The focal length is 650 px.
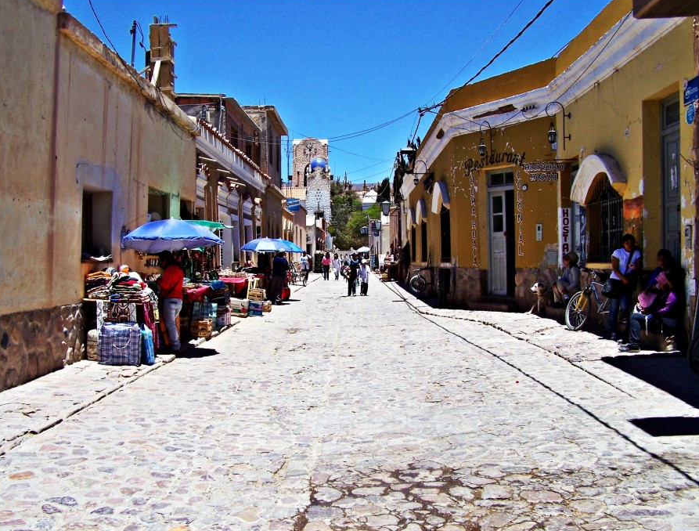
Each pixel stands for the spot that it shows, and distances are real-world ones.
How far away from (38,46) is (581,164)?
9076 millimetres

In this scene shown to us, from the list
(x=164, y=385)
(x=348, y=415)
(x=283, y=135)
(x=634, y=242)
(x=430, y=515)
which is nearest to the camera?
(x=430, y=515)

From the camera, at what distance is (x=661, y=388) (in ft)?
22.5

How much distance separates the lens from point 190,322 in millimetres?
11685

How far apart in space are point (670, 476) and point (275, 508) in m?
2.58

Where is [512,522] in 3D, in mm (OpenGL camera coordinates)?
(917, -1450, -3666)

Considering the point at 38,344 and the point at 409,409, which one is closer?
the point at 409,409

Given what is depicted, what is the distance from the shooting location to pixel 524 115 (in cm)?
1508

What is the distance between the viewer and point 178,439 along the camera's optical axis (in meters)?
5.38

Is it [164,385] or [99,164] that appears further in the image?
[99,164]

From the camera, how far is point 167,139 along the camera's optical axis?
13244 mm

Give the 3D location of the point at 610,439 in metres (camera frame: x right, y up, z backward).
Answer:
(2.07, -1.38, -5.18)

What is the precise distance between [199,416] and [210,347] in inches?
196

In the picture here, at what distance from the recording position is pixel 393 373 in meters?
8.34

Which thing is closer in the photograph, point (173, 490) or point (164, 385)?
point (173, 490)

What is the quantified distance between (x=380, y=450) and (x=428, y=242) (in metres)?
18.2

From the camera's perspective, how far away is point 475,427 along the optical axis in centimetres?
567

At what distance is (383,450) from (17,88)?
5687 millimetres

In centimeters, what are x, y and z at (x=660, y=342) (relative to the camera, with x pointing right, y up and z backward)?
(416, -103, -879)

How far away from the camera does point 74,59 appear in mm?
8808

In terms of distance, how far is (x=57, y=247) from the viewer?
8.31 metres

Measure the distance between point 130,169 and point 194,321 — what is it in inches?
113

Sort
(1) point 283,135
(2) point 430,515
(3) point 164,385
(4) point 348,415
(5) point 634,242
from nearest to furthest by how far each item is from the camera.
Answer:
(2) point 430,515 → (4) point 348,415 → (3) point 164,385 → (5) point 634,242 → (1) point 283,135
